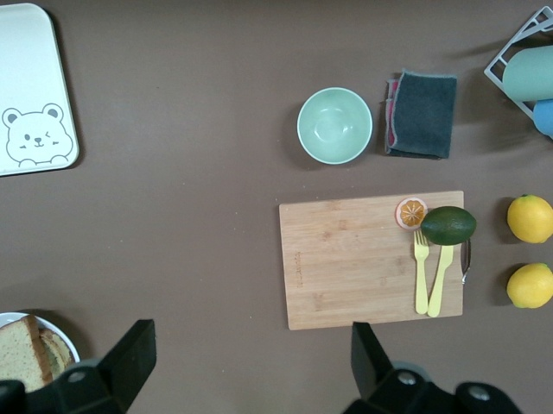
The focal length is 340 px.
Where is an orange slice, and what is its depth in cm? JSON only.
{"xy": [411, 210], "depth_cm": 58.8}
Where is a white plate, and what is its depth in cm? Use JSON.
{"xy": [45, 323], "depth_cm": 59.9}
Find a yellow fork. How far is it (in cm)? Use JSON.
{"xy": [421, 243], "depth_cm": 59.2}
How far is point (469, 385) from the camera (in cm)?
10.0
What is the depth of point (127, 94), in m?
0.576
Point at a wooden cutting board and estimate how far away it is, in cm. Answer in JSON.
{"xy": [350, 265], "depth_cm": 60.6}
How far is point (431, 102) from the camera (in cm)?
56.1
